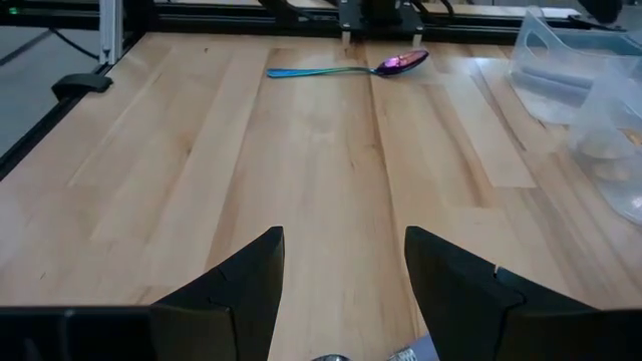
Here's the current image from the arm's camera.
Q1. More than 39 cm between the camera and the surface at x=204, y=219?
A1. no

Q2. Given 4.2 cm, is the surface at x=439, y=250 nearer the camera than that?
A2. no

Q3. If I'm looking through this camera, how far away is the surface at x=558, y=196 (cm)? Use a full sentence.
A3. The range from the camera to the surface at x=558, y=196 is 28.3 cm.

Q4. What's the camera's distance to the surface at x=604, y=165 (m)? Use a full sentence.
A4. In this image, the depth of the surface at x=604, y=165 is roughly 0.287 m.

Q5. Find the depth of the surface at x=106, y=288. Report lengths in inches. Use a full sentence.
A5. In camera coordinates, the surface at x=106, y=288 has a depth of 8.4 in.

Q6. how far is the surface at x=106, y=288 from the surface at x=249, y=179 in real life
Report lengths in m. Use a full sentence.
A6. The vector from the surface at x=249, y=179 to the surface at x=106, y=288 has a length of 0.129 m.

